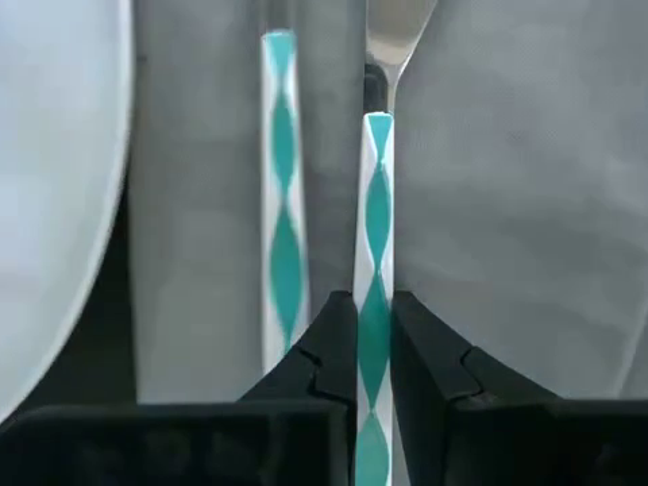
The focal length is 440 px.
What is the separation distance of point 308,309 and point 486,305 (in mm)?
42

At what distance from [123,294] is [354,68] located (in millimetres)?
90

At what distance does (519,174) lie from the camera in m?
0.093

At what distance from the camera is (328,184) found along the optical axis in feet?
0.328

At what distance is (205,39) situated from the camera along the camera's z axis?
0.314 ft

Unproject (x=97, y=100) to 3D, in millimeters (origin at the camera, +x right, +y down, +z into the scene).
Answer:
(-53, -33, 104)

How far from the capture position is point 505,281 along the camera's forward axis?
0.098 meters

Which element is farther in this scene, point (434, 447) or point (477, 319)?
point (477, 319)

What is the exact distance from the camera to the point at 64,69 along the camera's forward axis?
107mm

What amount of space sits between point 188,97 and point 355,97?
3.8cm

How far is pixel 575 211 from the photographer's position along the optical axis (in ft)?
0.304

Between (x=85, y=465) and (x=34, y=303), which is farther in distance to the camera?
(x=34, y=303)

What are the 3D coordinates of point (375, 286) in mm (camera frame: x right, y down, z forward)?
(12, 10, 101)

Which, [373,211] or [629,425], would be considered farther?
[373,211]

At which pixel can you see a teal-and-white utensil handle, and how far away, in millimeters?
[375, 257], 99 millimeters

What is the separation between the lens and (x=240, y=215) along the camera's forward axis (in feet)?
0.348

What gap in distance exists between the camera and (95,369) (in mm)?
135
